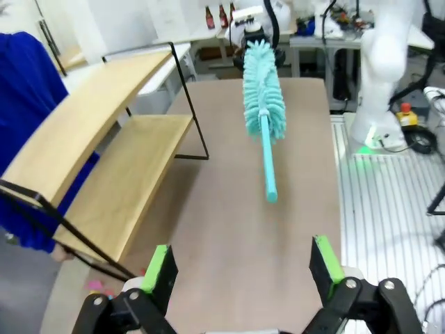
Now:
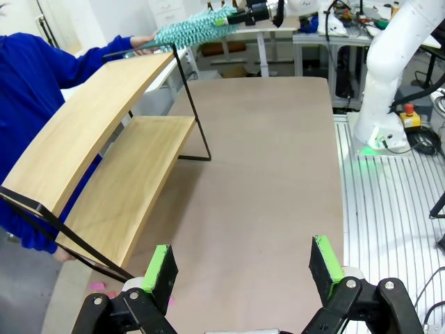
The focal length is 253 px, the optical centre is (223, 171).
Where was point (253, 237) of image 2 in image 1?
[250, 234]
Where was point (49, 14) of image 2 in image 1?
[48, 17]
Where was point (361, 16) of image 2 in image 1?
[357, 19]
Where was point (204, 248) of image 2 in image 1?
[201, 245]
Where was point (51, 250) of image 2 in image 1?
[49, 248]
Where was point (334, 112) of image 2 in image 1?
[331, 113]
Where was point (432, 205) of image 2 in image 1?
[429, 202]
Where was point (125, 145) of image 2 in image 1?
[124, 143]
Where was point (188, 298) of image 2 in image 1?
[186, 295]
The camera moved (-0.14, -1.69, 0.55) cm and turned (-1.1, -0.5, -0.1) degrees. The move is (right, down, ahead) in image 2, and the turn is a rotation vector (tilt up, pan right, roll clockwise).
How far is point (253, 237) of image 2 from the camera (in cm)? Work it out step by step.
Match in image 1: (250, 234)
Lens distortion: small
Without the rotation = (250, 234) rotated by (1.1, 0.5, 0.1) degrees = (252, 229)
Disparity in y = 229 - 237 = -8 px, too small to triangulate
Estimated depth: about 55.7 cm
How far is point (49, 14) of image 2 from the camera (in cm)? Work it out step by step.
Match in image 1: (48, 17)
Lens distortion: too large to triangulate
Estimated depth: about 216.6 cm
